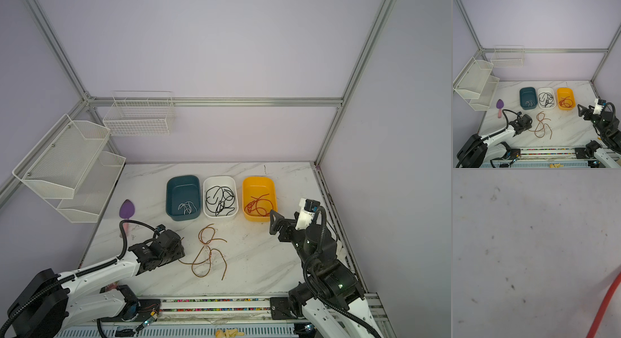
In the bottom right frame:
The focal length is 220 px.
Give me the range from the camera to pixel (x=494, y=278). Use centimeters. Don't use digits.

ten centimetres

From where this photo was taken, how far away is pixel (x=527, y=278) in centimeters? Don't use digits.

ten centimetres

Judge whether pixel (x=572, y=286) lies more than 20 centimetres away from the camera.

no

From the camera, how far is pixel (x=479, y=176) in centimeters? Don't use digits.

eleven centimetres

